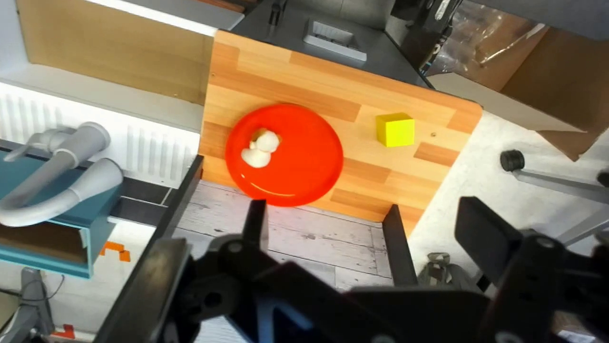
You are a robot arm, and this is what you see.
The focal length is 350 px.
Input: Give a pixel on a plate, and its distance along the optical axis in millimeters.
Output: [304, 157], 562 mm
Input: depth check: the point at [263, 95] vs the point at [337, 213], which is farther
Output: point at [337, 213]
Input: camera to the point at [95, 35] longer than camera to the point at [277, 295]? True or false?
Output: true
